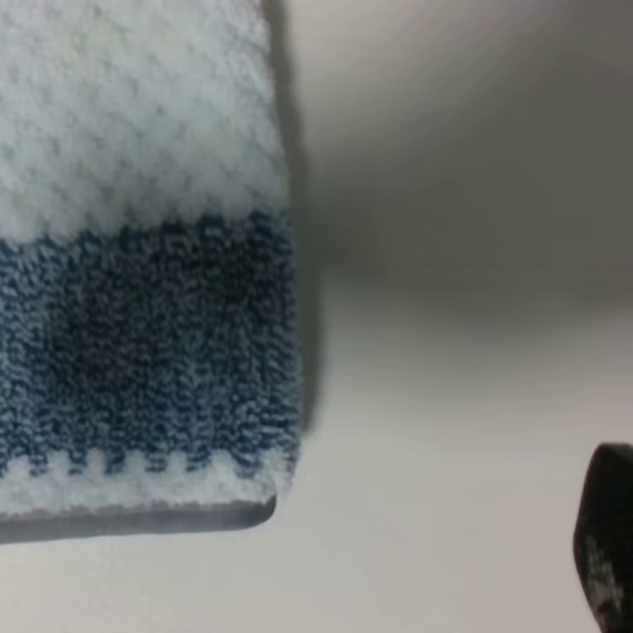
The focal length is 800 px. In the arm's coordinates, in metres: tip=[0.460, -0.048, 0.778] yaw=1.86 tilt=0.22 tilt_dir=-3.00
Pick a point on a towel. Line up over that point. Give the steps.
Towel: pixel (92, 383)
Going straight down, the gripper lands at: (229, 451)
Offset right in the picture ≈ -0.025 m
Offset up in the picture ≈ 0.013 m
Picture right, in the arm's axes = (cos(yaw), sin(yaw)) = (cos(1.86), sin(1.86)) = (-0.285, 0.958)
Picture up, in the arm's axes = (-sin(yaw), cos(yaw)) = (-0.958, -0.285)
Move = offset right × picture right + offset up × picture up = -0.025 × (-0.285, 0.958) + 0.013 × (-0.958, -0.285) = (-0.005, -0.028) m
New position = tip + move = (0.460, -0.048) + (-0.005, -0.028) = (0.455, -0.076) m
Distance to move = √((-0.005)² + (-0.028)²) = 0.028 m
Lined up already (within 0.02 m)? 0.028 ≥ 0.02, so no
